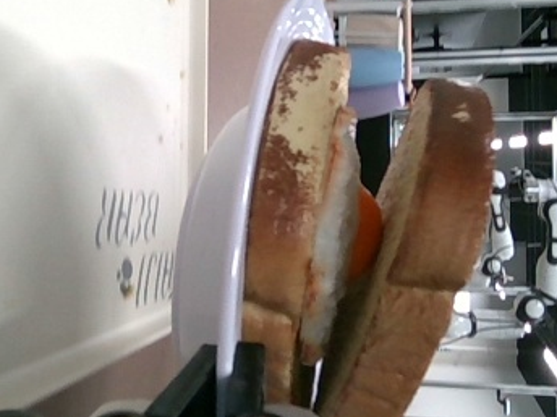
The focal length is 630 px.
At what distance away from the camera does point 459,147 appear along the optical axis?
17.5 cm

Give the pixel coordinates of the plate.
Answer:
(225, 207)

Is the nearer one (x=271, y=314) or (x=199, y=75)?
(x=271, y=314)

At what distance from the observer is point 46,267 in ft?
0.87

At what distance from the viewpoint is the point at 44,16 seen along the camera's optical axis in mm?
260

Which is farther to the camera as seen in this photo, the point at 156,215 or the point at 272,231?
the point at 156,215

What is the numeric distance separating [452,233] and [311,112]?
0.166 feet

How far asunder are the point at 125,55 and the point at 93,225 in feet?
0.33

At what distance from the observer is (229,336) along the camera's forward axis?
15.0 centimetres

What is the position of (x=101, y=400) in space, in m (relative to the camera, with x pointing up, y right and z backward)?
(-0.097, -0.090, -0.322)

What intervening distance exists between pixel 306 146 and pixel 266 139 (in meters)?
0.01

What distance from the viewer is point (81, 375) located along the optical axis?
0.30m

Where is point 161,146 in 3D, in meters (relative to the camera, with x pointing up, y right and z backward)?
(0.040, -0.074, -0.395)

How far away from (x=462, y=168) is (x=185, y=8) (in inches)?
12.36

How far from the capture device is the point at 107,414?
121 millimetres

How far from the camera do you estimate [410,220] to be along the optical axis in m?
0.17

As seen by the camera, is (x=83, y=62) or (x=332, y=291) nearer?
(x=332, y=291)

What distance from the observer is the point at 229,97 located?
56.9 cm
